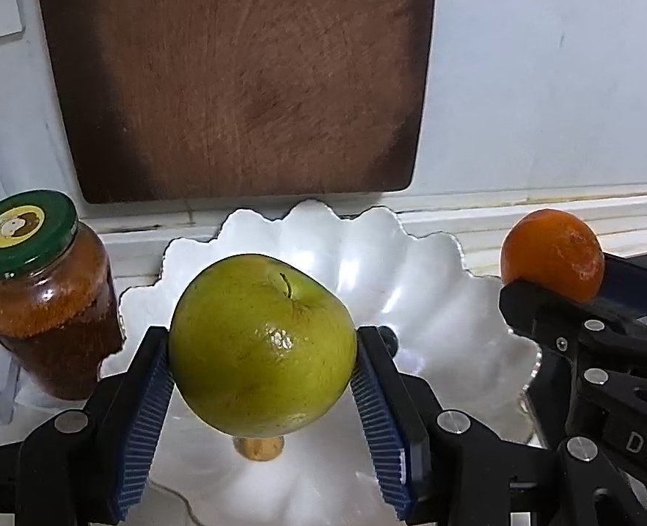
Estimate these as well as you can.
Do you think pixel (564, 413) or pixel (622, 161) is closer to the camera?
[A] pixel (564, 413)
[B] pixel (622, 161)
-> [A]
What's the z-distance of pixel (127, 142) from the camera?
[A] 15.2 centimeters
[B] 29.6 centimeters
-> [B]
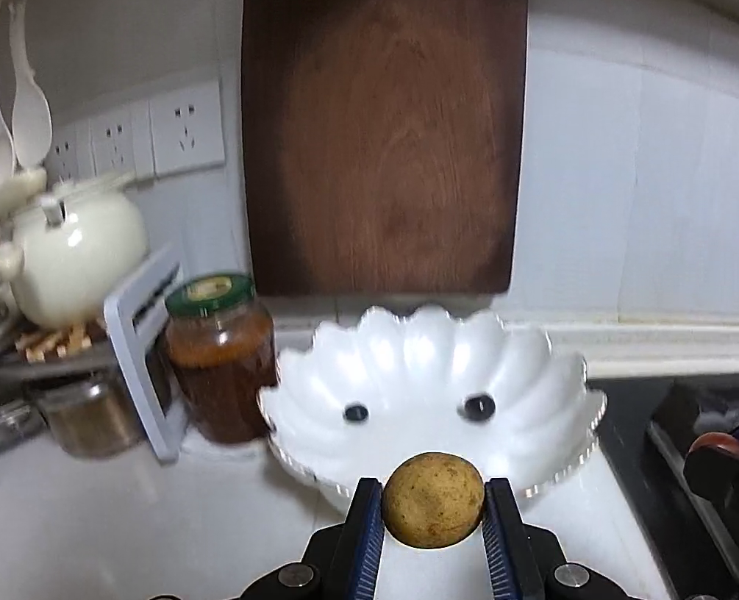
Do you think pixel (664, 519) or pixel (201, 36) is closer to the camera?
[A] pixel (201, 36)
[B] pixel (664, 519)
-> [B]
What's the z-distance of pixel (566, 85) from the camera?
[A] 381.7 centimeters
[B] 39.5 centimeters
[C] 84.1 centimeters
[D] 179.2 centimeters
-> [B]
